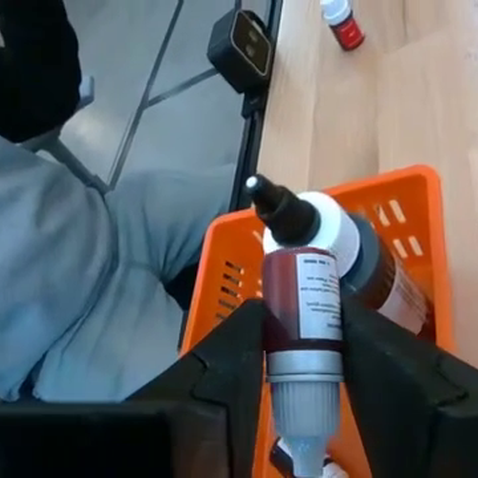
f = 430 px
If objects were handed over in order from the top of the image to the bottom, which of the small dark-red dropper bottle at (303, 299) or the white cap at (304, 397) would be handed over last? The white cap.
Suppose the planner flips the frame vertically. Which side, left or right, holds the orange bin at (413, 199)? Right.
To slide the orange bin at (413, 199) to the nearest side edge of the photo, which way should it move, right or left? Right.
